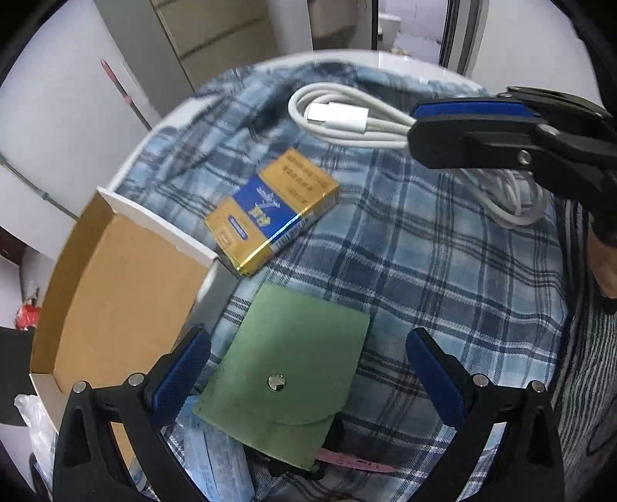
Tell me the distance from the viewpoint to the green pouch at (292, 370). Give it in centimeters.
12.1 cm
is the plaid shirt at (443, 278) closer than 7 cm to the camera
no
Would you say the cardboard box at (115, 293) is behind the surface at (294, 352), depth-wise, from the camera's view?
yes
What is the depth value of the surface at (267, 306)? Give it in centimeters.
14.5 cm
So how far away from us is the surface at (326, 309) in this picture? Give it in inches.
5.7 in
